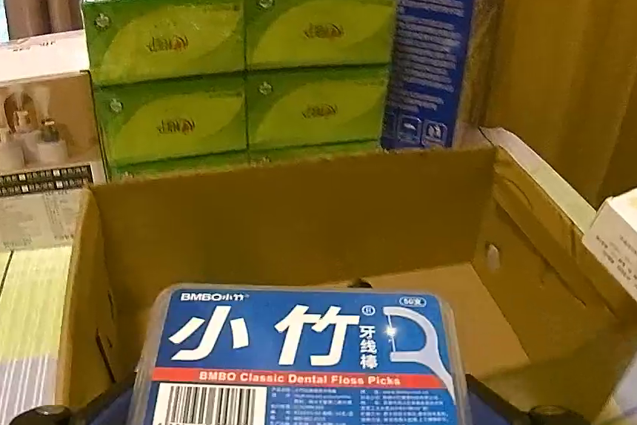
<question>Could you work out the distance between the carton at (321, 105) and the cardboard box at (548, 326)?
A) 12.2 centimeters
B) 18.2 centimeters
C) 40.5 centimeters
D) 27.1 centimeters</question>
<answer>D)</answer>
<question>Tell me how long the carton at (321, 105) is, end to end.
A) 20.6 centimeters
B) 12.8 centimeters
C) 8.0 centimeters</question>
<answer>B)</answer>
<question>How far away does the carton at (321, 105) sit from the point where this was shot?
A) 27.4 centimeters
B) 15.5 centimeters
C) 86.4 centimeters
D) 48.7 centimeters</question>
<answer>D)</answer>
